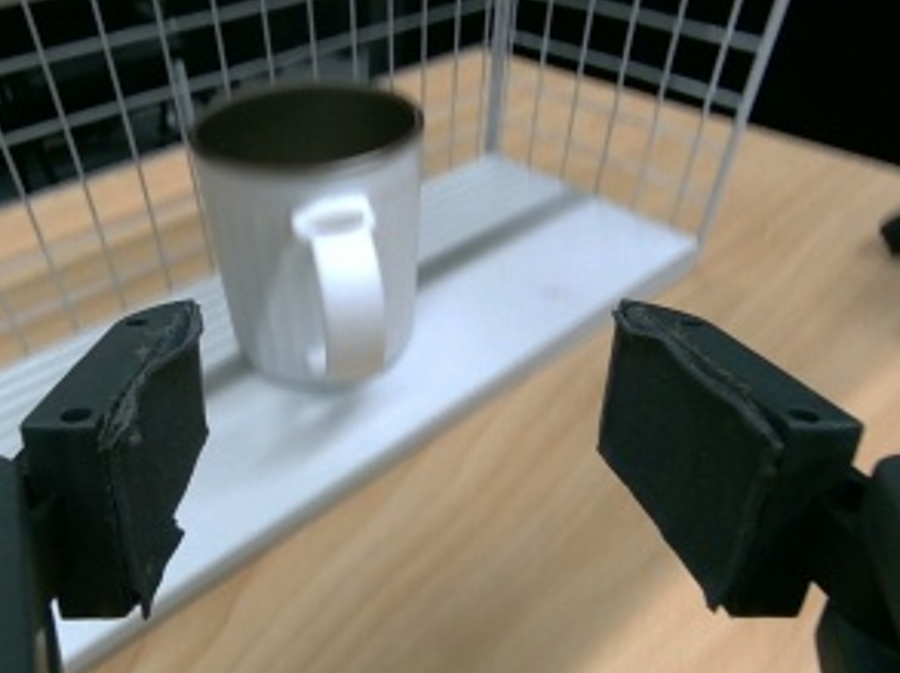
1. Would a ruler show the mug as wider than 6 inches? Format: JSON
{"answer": false}
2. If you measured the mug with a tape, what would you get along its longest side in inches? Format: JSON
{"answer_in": 4.7}
